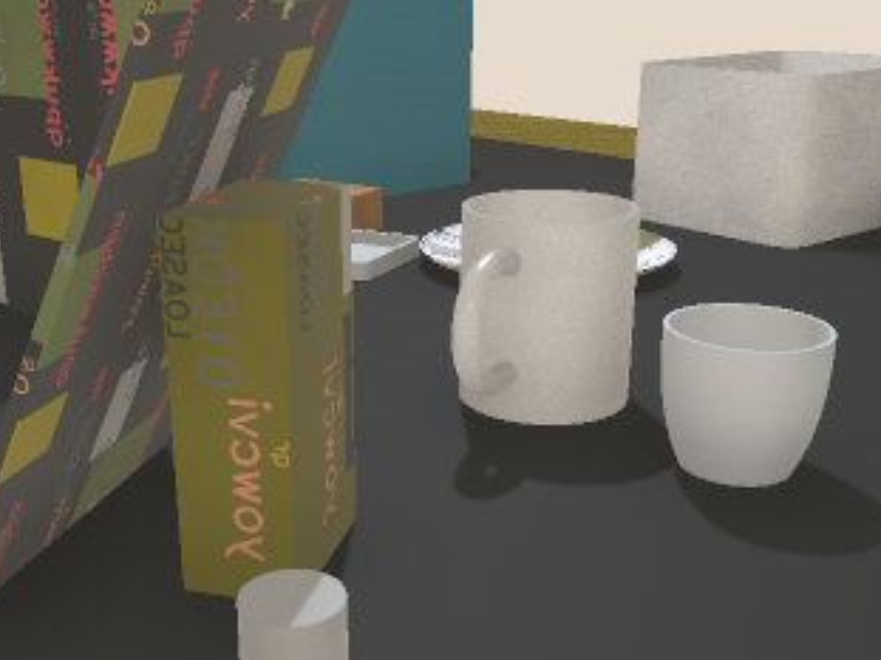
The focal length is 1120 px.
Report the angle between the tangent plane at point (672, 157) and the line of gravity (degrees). 0 degrees.
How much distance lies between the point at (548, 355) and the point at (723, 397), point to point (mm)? 76 mm.
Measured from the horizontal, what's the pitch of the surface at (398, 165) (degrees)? 90 degrees.
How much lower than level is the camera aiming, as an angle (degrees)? 18 degrees.
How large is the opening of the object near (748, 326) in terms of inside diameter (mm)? 51 mm.
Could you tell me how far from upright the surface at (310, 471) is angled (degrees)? 0 degrees.
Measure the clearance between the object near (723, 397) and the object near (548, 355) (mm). 28 mm.
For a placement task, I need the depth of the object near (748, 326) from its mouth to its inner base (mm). 41 mm.
